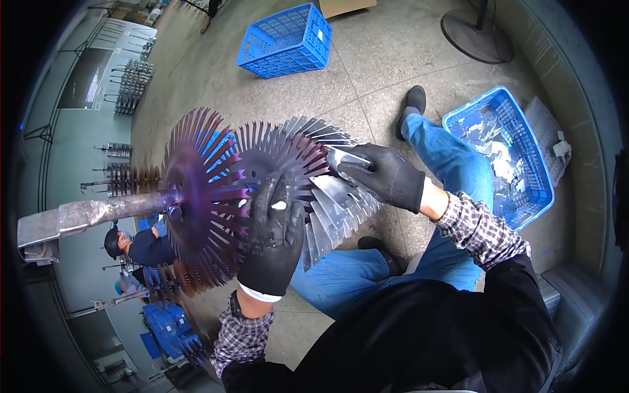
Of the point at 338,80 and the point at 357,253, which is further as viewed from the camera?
the point at 338,80

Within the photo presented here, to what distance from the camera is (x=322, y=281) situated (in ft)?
1.973

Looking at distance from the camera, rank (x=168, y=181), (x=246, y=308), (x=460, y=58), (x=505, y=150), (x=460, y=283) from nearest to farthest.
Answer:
(x=168, y=181) < (x=246, y=308) < (x=460, y=283) < (x=505, y=150) < (x=460, y=58)

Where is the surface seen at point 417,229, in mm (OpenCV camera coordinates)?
(422, 134, 833)

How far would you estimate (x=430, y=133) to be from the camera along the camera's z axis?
1.842ft

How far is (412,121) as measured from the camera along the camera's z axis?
656 millimetres

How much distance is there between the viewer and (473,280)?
1.313ft

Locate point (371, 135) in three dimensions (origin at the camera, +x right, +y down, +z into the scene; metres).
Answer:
(0.220, -0.297, 0.878)

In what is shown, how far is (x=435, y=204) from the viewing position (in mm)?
268

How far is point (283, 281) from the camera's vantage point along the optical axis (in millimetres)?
258

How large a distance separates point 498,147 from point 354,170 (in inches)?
26.61

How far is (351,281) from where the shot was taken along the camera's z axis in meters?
0.612

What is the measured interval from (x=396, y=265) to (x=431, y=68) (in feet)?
2.940

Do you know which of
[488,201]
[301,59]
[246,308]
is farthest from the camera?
[301,59]

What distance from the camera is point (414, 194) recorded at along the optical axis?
0.265 m

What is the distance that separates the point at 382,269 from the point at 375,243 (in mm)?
205

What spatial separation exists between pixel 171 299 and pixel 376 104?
137.7 cm

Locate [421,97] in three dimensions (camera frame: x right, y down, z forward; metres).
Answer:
(0.411, -0.433, 0.700)

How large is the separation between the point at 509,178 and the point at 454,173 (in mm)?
431

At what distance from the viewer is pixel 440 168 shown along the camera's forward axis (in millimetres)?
493

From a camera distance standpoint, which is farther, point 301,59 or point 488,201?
point 301,59

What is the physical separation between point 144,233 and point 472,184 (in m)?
1.614

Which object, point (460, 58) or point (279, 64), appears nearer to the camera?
point (460, 58)
